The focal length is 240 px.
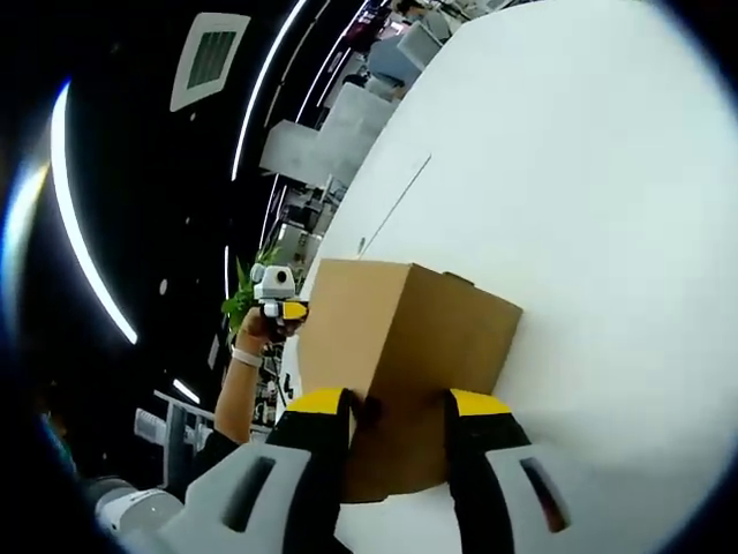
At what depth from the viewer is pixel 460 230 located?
23.5 cm

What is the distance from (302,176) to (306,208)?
85.9cm

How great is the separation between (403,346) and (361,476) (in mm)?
72

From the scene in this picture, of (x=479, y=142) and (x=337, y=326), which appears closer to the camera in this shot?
(x=337, y=326)

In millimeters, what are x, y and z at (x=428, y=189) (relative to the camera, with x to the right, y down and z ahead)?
(60, -129, 321)

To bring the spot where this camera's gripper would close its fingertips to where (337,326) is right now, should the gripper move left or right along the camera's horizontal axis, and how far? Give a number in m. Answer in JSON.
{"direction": "left", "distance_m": 0.045}

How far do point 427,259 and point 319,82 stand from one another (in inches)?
237.01

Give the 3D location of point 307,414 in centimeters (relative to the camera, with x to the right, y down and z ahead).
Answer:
(-3.1, 5.3, 8.3)

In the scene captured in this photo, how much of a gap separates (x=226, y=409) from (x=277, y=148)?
5.664 m

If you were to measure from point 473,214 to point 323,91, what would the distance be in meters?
6.012

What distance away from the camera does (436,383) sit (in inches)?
4.27

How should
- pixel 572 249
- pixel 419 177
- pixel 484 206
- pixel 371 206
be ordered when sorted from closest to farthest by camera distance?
1. pixel 572 249
2. pixel 484 206
3. pixel 419 177
4. pixel 371 206

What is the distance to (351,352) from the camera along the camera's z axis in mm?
124

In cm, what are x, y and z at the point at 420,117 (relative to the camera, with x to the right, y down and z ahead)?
(7.5, -35.9, 44.0)

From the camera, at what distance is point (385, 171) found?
54.4 cm

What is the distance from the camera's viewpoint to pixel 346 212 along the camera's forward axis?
2.719 feet

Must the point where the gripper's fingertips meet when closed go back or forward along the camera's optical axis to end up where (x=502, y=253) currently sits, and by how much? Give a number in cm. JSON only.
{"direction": "forward", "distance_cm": 5.0}

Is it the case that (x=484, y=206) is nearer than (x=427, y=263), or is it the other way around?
(x=484, y=206)

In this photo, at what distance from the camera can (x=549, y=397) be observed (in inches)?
4.27

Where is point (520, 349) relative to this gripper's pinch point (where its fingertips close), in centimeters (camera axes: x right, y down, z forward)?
(7.8, -1.1, 1.2)

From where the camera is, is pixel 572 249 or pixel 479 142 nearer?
pixel 572 249

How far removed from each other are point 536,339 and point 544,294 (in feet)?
0.097

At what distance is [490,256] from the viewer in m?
0.189

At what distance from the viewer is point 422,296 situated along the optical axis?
9.9cm

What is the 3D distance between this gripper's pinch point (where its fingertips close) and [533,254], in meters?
0.122

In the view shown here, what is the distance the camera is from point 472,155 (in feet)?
0.803

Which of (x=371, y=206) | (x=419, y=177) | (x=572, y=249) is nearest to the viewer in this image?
(x=572, y=249)
